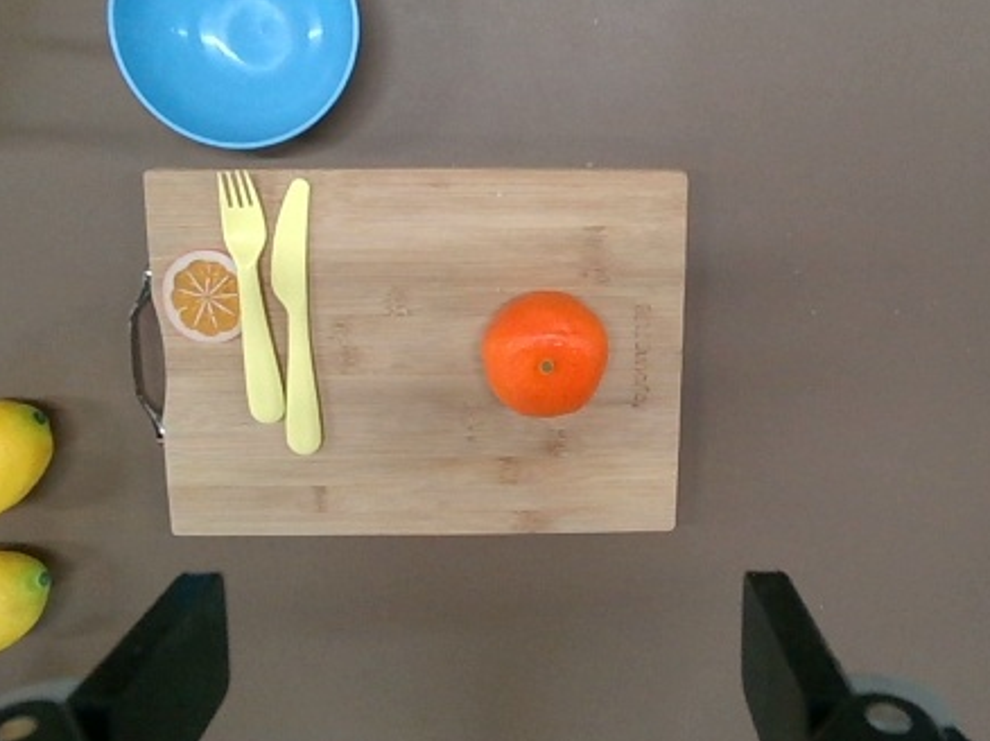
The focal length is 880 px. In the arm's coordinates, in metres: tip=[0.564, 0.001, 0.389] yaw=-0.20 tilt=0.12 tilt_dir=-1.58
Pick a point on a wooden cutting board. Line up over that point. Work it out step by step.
Wooden cutting board: pixel (417, 251)
Going straight down, the gripper lands at: (510, 234)
Offset right in the image ≈ -0.057 m
Offset up in the image ≈ -0.009 m
Image right, in the arm's axes = (cos(yaw), sin(yaw)) = (cos(-0.20), sin(-0.20)) = (0.980, -0.199)
Image up, in the arm's axes = (-sin(yaw), cos(yaw)) = (0.199, 0.980)
Move = offset right × image right + offset up × image up = -0.057 × (0.980, -0.199) + (-0.009) × (0.199, 0.980) = (-0.058, 0.003) m
Target = tip + move = (0.564, 0.001) + (-0.058, 0.003) = (0.506, 0.004) m
Length of the move = √((-0.058)² + 0.003²) = 0.058 m
Lined up before moving (within 0.02 m)? 0.058 ≥ 0.02, so no
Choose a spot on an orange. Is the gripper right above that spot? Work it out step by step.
Orange: pixel (543, 351)
Going straight down, the gripper lands at: (510, 234)
Offset right in the image ≈ 0.017 m
Offset up in the image ≈ -0.056 m
Image right, in the arm's axes = (cos(yaw), sin(yaw)) = (cos(-0.20), sin(-0.20)) = (0.980, -0.199)
Image up, in the arm's axes = (-sin(yaw), cos(yaw)) = (0.199, 0.980)
Move = offset right × image right + offset up × image up = 0.017 × (0.980, -0.199) + (-0.056) × (0.199, 0.980) = (0.006, -0.058) m
Target = tip + move = (0.564, 0.001) + (0.006, -0.058) = (0.570, -0.057) m
Length of the move = √(0.006² + (-0.058)²) = 0.058 m
Lined up (within 0.02 m)? 0.058 ≥ 0.02, so no
